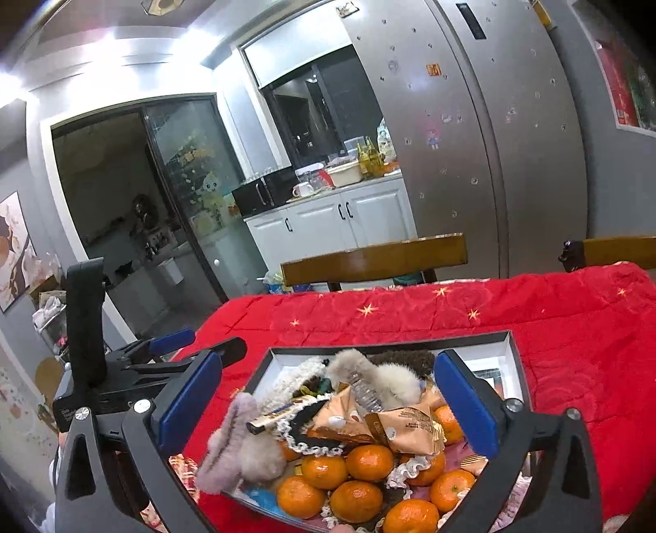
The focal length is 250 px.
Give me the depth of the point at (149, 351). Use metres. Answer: 0.19
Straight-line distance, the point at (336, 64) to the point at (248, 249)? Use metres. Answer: 1.75
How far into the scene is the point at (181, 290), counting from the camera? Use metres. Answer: 2.70
